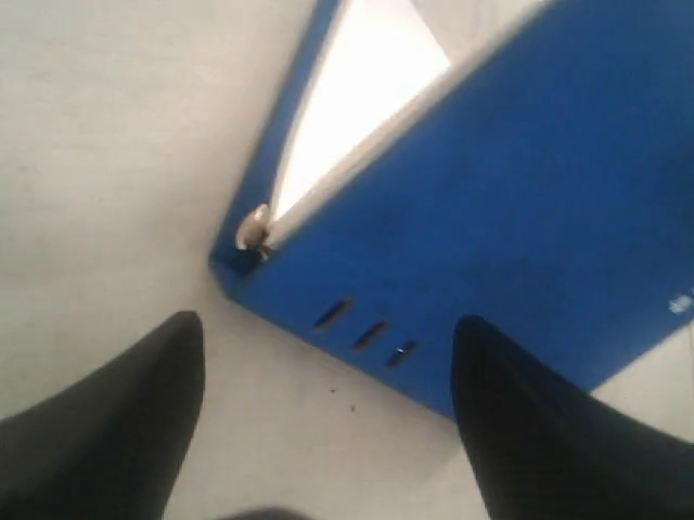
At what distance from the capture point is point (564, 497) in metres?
0.072

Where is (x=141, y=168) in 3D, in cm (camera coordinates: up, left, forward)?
(1.9, 5.7, 15.1)

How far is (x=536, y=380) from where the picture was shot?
9.0cm

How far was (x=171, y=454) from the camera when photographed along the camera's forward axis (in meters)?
0.099

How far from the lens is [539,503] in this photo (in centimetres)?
8.0

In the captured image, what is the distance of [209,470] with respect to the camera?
0.516 feet

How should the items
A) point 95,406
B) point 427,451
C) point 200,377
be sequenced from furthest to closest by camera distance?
point 427,451, point 200,377, point 95,406

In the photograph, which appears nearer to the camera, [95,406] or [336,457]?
[95,406]

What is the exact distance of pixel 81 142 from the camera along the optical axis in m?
0.141

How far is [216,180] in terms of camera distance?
0.553 feet

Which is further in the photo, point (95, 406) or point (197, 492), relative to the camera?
point (197, 492)

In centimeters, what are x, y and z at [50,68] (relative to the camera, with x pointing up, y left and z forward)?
(4.2, 7.5, 13.7)

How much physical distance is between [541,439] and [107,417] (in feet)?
0.202

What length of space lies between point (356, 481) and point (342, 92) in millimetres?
150

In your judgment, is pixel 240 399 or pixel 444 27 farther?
pixel 444 27

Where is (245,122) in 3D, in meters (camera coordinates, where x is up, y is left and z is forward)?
(0.038, 0.033, 0.179)

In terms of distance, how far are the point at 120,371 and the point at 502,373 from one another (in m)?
0.065

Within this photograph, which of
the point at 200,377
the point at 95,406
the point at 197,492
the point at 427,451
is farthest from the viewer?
the point at 427,451

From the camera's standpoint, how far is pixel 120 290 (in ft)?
0.472

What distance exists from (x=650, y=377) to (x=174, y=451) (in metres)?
0.473

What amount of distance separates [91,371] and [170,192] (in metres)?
0.053

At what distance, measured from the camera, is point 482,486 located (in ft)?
0.345

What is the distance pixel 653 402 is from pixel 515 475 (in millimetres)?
454
